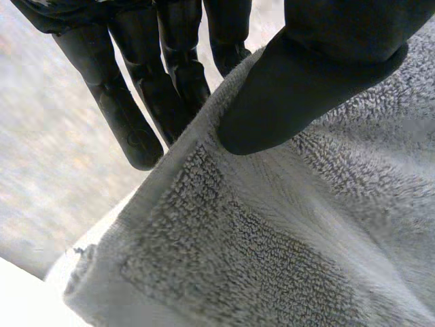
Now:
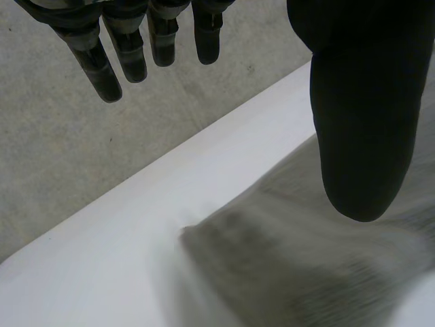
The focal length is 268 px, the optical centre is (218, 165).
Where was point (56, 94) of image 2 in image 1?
[71, 113]
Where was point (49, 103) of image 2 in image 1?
[67, 123]
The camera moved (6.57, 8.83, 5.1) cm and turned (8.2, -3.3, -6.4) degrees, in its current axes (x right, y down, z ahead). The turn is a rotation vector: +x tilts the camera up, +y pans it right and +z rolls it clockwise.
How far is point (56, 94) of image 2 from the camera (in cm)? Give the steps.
Same point in image 1: (71, 113)
Lens distortion: small
Without the rotation = (71, 113) rotated by (-8.2, 3.3, 6.4) degrees = (97, 138)
Shift in y = 138 − 94 = 44 px
Pixels from centre = 138 − 165 = -27 px
Depth = (focal length × move down − pixels from centre × move ahead) ÷ shift = (268 × 8.83 − (-27) × 5.1) ÷ 44 = (2366.44 − (-137.7)) ÷ 44 = 2504.14 ÷ 44 = 56.9 cm
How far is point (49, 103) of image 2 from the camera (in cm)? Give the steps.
Same point in image 1: (67, 123)
Lens distortion: small
Without the rotation = (67, 123) rotated by (-8.2, 3.3, 6.4) degrees = (92, 147)
Shift in y = 147 − 103 = 44 px
Pixels from centre = 147 − 165 = -18 px
Depth = (focal length × move down − pixels from centre × move ahead) ÷ shift = (268 × 8.83 − (-18) × 5.1) ÷ 44 = (2366.44 − (-91.8)) ÷ 44 = 2458.24 ÷ 44 = 55.9 cm
